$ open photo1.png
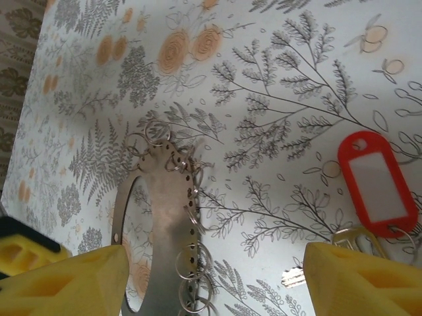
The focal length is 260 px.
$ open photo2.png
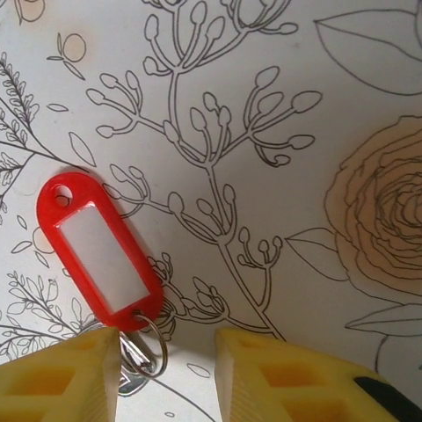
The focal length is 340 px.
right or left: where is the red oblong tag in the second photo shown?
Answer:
Left.
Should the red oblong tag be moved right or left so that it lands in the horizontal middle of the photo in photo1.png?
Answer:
Left.
